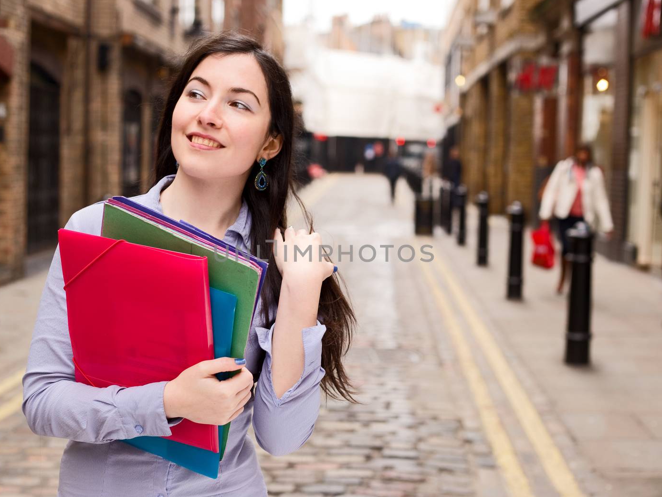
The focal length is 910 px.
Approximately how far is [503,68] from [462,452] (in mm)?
23374

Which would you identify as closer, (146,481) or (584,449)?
(146,481)

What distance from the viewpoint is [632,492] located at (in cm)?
465

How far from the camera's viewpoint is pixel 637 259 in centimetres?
1430

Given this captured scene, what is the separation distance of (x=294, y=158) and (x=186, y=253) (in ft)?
1.93

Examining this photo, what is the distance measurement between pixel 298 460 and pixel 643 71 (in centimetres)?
1148

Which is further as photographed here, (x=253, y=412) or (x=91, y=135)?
(x=91, y=135)

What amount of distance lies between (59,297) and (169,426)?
33 centimetres

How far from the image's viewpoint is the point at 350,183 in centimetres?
5052

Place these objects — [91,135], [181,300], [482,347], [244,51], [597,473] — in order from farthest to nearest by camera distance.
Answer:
1. [91,135]
2. [482,347]
3. [597,473]
4. [244,51]
5. [181,300]

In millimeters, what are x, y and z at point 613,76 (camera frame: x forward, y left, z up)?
(16136, -4981, 3025)

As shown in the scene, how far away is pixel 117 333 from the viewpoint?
1.68 metres

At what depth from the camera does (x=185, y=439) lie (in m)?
1.76

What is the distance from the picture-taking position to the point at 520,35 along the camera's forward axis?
23.2 metres

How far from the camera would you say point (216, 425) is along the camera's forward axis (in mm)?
1727

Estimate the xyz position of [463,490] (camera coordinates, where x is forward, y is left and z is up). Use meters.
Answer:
(4.68, -0.68, -1.24)

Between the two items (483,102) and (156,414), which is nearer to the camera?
(156,414)

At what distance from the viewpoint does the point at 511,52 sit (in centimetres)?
2405

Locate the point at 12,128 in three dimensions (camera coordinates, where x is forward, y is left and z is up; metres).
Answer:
(11.91, 4.17, 1.57)

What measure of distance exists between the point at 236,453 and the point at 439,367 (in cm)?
572

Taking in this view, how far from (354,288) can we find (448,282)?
142cm

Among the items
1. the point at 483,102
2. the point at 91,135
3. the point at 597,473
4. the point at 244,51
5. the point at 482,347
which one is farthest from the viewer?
the point at 483,102

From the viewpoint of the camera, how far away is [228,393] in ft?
5.42
